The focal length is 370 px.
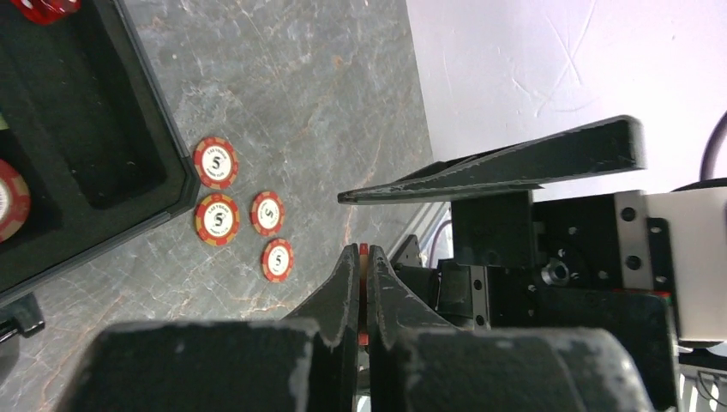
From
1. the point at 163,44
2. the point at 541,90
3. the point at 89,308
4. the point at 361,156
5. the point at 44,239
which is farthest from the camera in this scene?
the point at 541,90

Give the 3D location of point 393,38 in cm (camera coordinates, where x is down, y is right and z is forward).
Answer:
(-25.6, 3.6, 56.2)

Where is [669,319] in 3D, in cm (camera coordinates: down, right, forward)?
(4.2, 11.3, 13.8)

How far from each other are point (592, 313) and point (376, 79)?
43.0cm

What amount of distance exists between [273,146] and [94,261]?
16.9cm

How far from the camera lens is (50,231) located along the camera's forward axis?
5.88 inches

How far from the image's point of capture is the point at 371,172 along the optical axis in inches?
19.71

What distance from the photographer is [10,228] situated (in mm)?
147

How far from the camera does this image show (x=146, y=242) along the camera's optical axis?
0.24 metres

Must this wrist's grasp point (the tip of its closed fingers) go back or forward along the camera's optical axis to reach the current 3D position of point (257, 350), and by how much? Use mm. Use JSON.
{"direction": "back", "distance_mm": 117}

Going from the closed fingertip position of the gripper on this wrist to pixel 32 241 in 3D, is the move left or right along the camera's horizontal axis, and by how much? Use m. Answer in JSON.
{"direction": "left", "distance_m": 0.130}

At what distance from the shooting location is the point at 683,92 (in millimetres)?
532

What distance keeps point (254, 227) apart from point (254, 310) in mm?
71

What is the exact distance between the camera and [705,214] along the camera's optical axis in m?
0.14

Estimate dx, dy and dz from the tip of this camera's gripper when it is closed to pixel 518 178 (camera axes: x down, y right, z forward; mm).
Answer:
(-30, 65, 7)

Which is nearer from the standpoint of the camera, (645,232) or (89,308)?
(645,232)

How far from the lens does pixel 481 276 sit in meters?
0.21

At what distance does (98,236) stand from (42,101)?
0.216 feet

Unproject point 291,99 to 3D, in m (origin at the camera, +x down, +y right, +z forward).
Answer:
(-0.105, -0.076, 0.362)

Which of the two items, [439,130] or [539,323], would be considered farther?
[439,130]

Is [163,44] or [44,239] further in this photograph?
[163,44]

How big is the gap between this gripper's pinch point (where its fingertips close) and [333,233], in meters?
0.28

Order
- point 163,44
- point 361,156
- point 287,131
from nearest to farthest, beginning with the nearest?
point 163,44 < point 287,131 < point 361,156

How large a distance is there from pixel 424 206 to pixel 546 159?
51.4 centimetres

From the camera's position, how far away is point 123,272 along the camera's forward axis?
0.23 m

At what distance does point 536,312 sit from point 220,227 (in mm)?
226

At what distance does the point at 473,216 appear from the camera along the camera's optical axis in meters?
0.20
